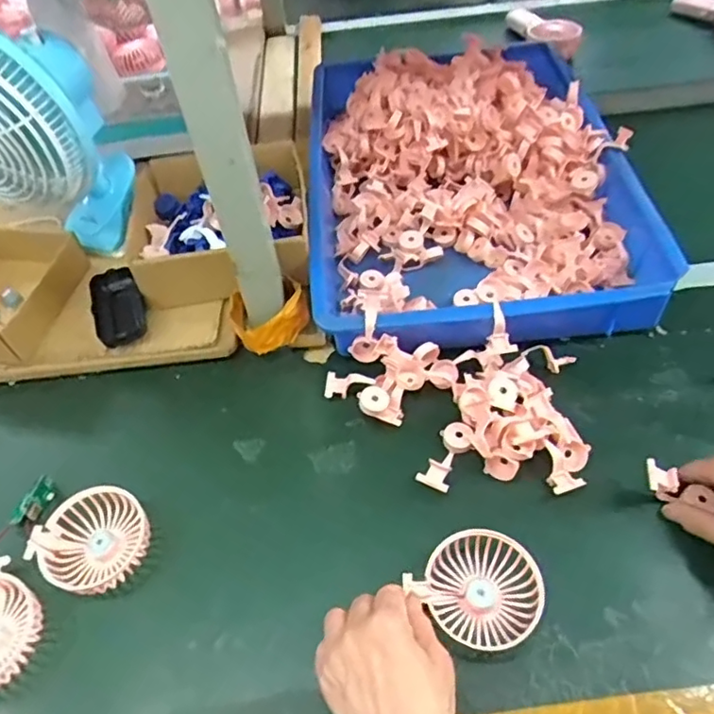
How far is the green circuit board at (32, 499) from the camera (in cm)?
55.9
